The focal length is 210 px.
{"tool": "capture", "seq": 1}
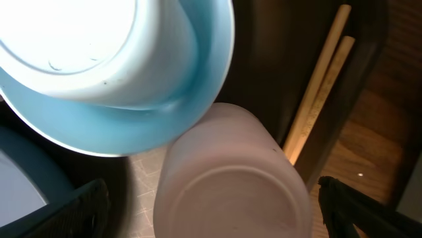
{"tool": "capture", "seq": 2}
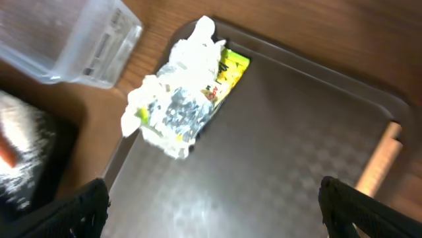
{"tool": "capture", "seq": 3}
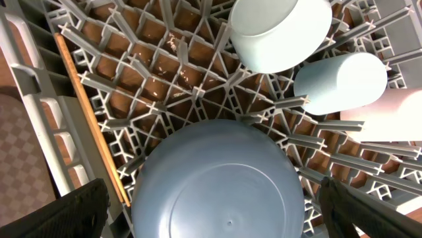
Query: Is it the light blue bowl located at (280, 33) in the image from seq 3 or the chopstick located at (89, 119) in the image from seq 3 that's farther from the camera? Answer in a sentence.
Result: Of the light blue bowl located at (280, 33) in the image from seq 3 and the chopstick located at (89, 119) in the image from seq 3, the one farther from the camera is the chopstick.
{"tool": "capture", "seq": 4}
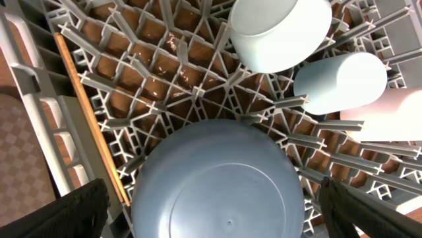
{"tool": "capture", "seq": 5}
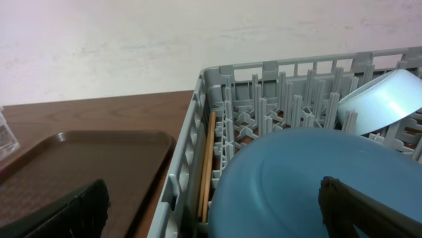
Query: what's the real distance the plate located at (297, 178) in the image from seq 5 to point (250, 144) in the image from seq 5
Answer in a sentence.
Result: The actual distance between the plate located at (297, 178) in the image from seq 5 and point (250, 144) in the image from seq 5 is close to 59 millimetres.
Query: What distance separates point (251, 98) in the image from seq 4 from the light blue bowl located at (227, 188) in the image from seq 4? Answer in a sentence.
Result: The estimated distance from the light blue bowl located at (227, 188) in the image from seq 4 to point (251, 98) in the image from seq 4 is 151 millimetres.
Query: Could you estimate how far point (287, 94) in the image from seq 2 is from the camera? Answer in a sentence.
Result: The scene depth at point (287, 94) in the image from seq 2 is 254 millimetres.
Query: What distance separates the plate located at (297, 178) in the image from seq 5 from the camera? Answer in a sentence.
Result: The distance from the camera to the plate located at (297, 178) in the image from seq 5 is 161 millimetres.
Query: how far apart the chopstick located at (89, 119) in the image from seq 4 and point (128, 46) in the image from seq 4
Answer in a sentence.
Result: Between the chopstick located at (89, 119) in the image from seq 4 and point (128, 46) in the image from seq 4, the distance is 115 millimetres.
